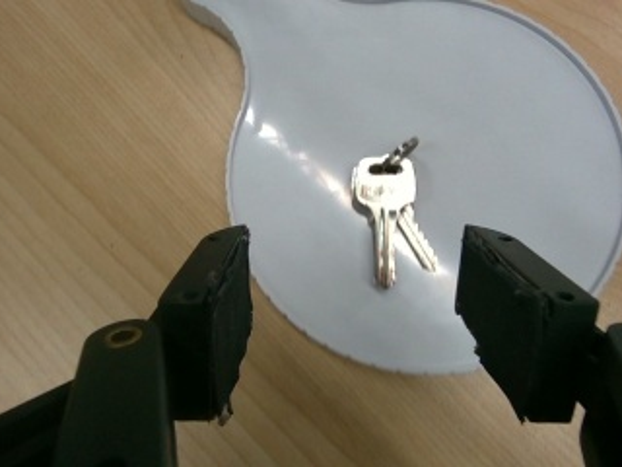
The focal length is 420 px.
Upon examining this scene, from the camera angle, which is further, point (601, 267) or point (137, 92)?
point (137, 92)

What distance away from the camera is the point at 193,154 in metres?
0.206

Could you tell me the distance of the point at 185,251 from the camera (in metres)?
0.197

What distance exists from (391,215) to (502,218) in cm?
4.6

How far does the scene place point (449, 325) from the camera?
0.167 m

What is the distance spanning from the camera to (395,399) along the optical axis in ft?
0.571

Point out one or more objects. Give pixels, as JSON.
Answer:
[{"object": "small ring", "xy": [409, 148]}]

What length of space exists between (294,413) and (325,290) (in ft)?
0.176

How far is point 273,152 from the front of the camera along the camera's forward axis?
0.191 meters

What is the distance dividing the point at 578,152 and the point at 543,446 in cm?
12.1

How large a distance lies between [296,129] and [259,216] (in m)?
0.044

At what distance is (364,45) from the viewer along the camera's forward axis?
0.653 ft

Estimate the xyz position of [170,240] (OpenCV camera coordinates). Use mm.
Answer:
(-66, 3, 199)

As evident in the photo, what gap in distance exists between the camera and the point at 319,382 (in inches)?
7.04

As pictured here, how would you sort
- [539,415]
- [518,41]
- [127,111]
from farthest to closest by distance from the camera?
1. [127,111]
2. [518,41]
3. [539,415]

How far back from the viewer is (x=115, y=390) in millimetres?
57

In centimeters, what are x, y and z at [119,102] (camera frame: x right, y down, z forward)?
(-9.8, -6.7, 21.6)

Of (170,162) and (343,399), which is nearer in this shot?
(343,399)
